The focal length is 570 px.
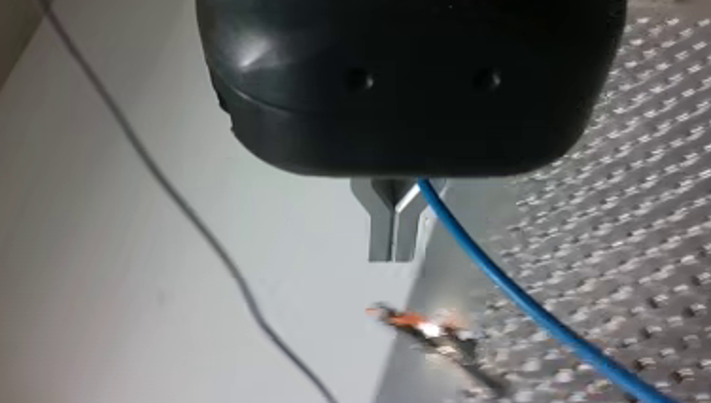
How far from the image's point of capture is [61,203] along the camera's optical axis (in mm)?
630

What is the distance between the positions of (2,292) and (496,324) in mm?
522

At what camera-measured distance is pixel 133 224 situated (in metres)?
0.57

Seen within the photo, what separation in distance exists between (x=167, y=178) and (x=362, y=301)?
26.4 cm

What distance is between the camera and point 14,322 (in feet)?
1.90

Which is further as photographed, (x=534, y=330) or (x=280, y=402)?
(x=280, y=402)

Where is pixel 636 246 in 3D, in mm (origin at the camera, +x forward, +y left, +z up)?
(368, -179, -29)

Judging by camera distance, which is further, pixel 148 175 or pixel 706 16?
pixel 148 175

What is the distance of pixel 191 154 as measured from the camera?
0.58m

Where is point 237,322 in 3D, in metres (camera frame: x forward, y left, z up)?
(0.476, 0.099, -0.101)

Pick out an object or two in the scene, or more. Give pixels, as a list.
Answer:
- small orange-tinged clip [424, 322]

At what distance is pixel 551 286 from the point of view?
0.38 m

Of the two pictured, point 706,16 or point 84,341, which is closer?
point 706,16

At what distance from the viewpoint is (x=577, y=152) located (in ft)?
1.34

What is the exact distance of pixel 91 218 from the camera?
0.60 meters

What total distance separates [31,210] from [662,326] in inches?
24.79

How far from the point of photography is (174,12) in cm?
70.1

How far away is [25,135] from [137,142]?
195 mm
